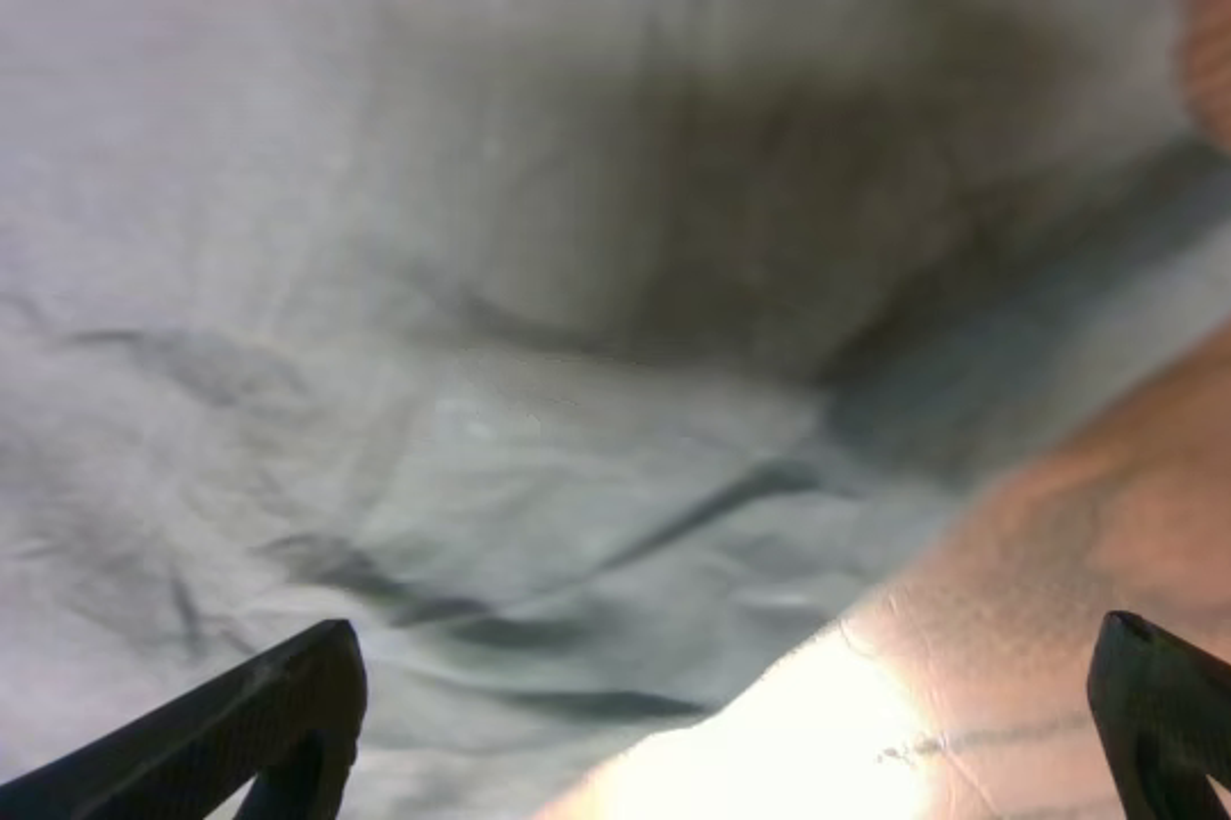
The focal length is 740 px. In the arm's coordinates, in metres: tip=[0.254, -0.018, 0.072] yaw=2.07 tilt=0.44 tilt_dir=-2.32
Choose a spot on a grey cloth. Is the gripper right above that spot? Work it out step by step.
Grey cloth: at (552, 310)
Going straight down, the gripper lands at: (772, 545)
Error right in the image ≈ -0.054 m
Error up in the image ≈ 0.057 m
Image right, in the arm's axes = (cos(yaw), sin(yaw)) = (cos(2.07), sin(2.07)) = (-0.479, 0.878)
Image up, in the arm's axes = (-sin(yaw), cos(yaw)) = (-0.878, -0.479)
Move = error right × image right + error up × image up = -0.054 × (-0.479, 0.878) + 0.057 × (-0.878, -0.479) = (-0.024, -0.075) m
New position = tip + move = (0.254, -0.018) + (-0.024, -0.075) = (0.230, -0.093) m
Length of the move = √((-0.024)² + (-0.075)²) = 0.079 m
Lined up (within 0.02 m)? 0.079 ≥ 0.02, so no
